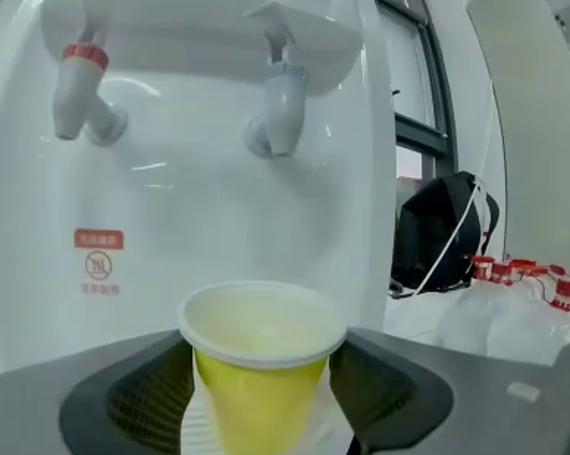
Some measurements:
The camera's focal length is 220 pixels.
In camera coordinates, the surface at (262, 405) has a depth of 0.073 m.
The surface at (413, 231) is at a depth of 0.730 m.
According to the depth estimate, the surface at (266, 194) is 0.278 m from the camera.
